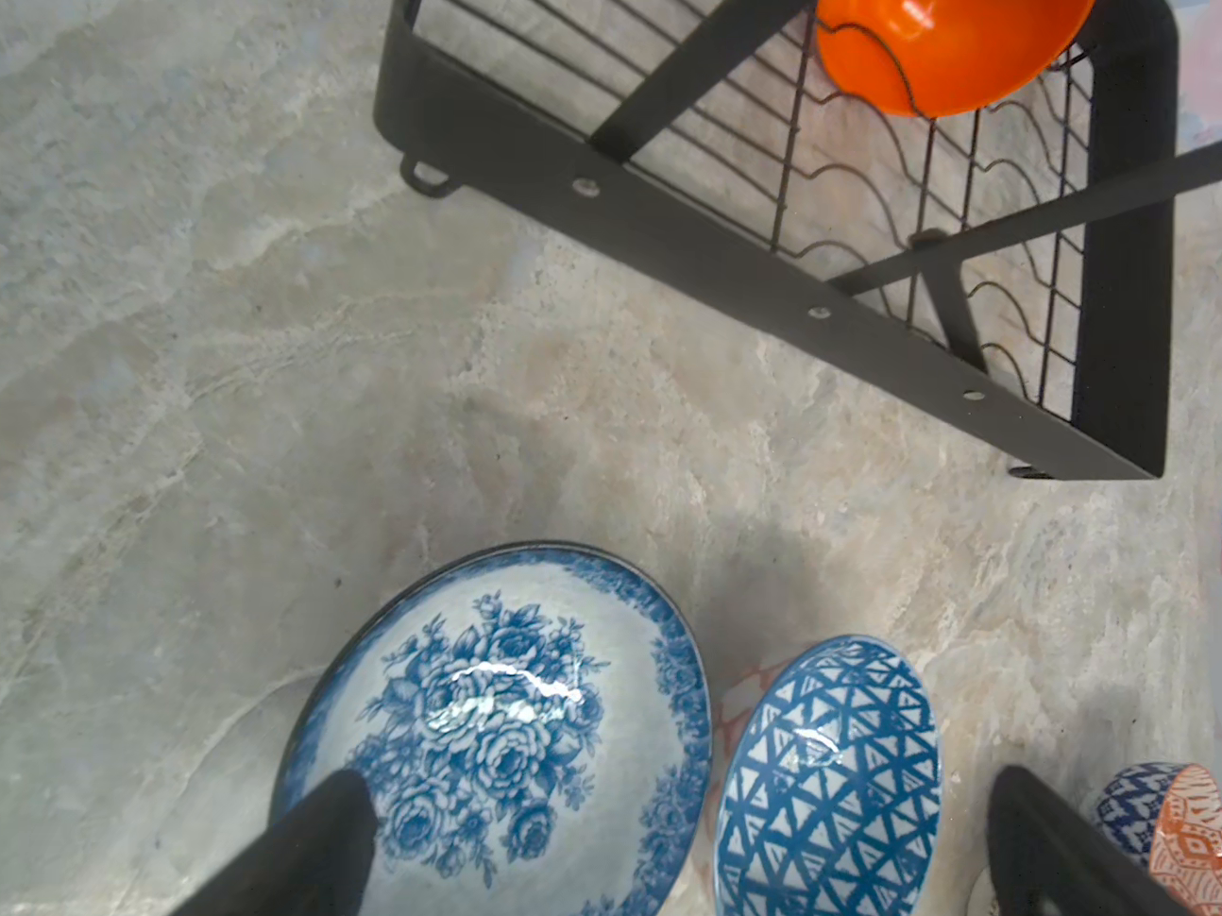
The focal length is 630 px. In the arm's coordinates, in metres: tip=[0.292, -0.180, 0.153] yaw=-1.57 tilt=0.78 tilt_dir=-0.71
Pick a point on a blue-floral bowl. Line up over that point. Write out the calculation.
Blue-floral bowl: at (510, 703)
Going straight down, the gripper lands at: (454, 648)
Gap right in the picture ≈ 0.020 m
Gap up in the picture ≈ -0.020 m
Picture right, in the arm's axes = (cos(yaw), sin(yaw)) = (cos(-1.57), sin(-1.57)) = (0.001, -1.000)
Picture up, in the arm's axes = (-sin(yaw), cos(yaw)) = (1.000, 0.001)
Move = gap right * picture right + gap up * picture up = 0.020 * (0.001, -1.000) + (-0.020) * (1.000, 0.001) = (-0.020, -0.020) m
Goal = tip + move = (0.292, -0.180) + (-0.020, -0.020) = (0.272, -0.200) m
Distance to move = sqrt((-0.020)^2 + (-0.020)^2) = 0.028 m
Lined up before moving (within 0.02 m)? 0.028 >= 0.02, so no
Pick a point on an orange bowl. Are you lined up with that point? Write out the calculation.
Orange bowl: at (963, 8)
Going straight down, the gripper lands at: (454, 648)
Gap right in the picture ≈ 0.209 m
Gap up in the picture ≈ 0.258 m
Picture right, in the arm's axes = (cos(yaw), sin(yaw)) = (cos(-1.57), sin(-1.57)) = (0.001, -1.000)
Picture up, in the arm's axes = (-sin(yaw), cos(yaw)) = (1.000, 0.001)
Move = gap right * picture right + gap up * picture up = 0.209 * (0.001, -1.000) + 0.258 * (1.000, 0.001) = (0.258, -0.209) m
Goal = tip + move = (0.292, -0.180) + (0.258, -0.209) = (0.550, -0.389) m
Distance to move = sqrt(0.258^2 + (-0.209)^2) = 0.332 m
Lined up (within 0.02 m)? 0.332 >= 0.02, so no
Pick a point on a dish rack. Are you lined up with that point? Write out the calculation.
Dish rack: at (604, 82)
Going straight down, the gripper lands at: (454, 648)
Gap right in the picture ≈ 0.053 m
Gap up in the picture ≈ 0.199 m
Picture right, in the arm's axes = (cos(yaw), sin(yaw)) = (cos(-1.57), sin(-1.57)) = (0.001, -1.000)
Picture up, in the arm's axes = (-sin(yaw), cos(yaw)) = (1.000, 0.001)
Move = gap right * picture right + gap up * picture up = 0.053 * (0.001, -1.000) + 0.199 * (1.000, 0.001) = (0.199, -0.053) m
Goal = tip + move = (0.292, -0.180) + (0.199, -0.053) = (0.491, -0.233) m
Distance to move = sqrt(0.199^2 + (-0.053)^2) = 0.206 m
Lined up (within 0.02 m)? 0.206 >= 0.02, so no
